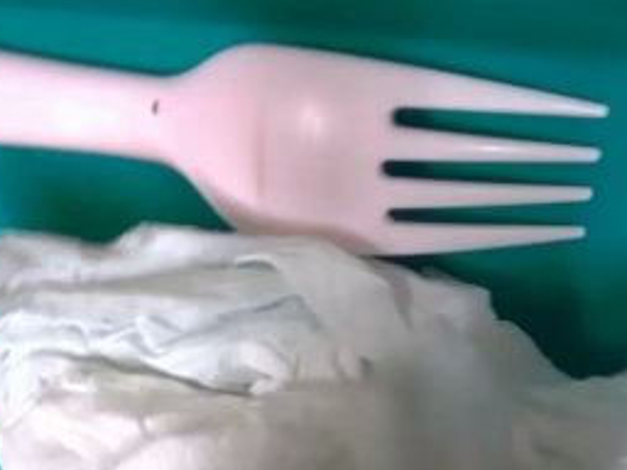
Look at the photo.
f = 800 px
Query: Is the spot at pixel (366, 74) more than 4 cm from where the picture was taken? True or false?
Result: True.
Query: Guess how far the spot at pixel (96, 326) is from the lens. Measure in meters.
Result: Roughly 0.11 m.
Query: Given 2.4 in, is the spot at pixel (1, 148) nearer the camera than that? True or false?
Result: False.
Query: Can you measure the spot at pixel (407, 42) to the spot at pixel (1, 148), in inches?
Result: Around 3 in, point to point.
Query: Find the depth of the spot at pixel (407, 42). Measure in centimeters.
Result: I'd estimate 9 cm.
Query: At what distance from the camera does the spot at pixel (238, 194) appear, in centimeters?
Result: Maybe 10 cm.
